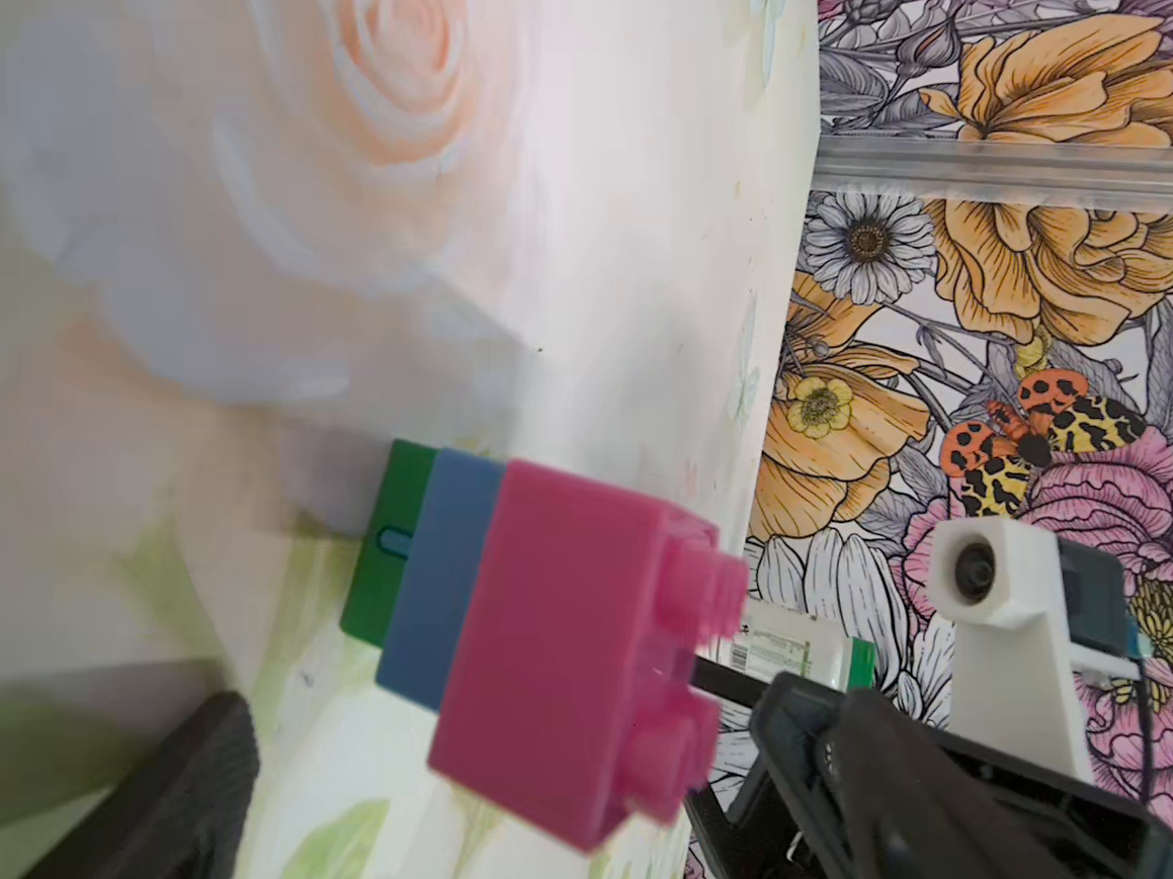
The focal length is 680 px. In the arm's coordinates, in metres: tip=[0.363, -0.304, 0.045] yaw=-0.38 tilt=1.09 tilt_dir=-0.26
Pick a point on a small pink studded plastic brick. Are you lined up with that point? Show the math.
Small pink studded plastic brick: pixel (575, 727)
Going straight down, the gripper lands at: (355, 639)
Error right in the image ~ -0.012 m (as if seen from straight overhead; perspective puts the point's pixel right of the landing spot)
Error up in the image ~ 0.018 m (as if seen from straight overhead; perspective puts the point's pixel below the landing spot)
Image right, in the arm's axes = (cos(yaw), sin(yaw)) = (cos(-0.38), sin(-0.38)) = (0.929, -0.371)
Image up, in the arm's axes = (-sin(yaw), cos(yaw)) = (0.371, 0.929)
Move = error right * image right + error up * image up = -0.012 * (0.929, -0.371) + 0.018 * (0.371, 0.929) = (-0.004, 0.021) m
New position = tip + move = (0.363, -0.304) + (-0.004, 0.021) = (0.359, -0.283) m
Distance to move = sqrt((-0.004)**2 + 0.021**2) = 0.021 m
Lined up (within 0.02 m)? 0.021 >= 0.02, so no
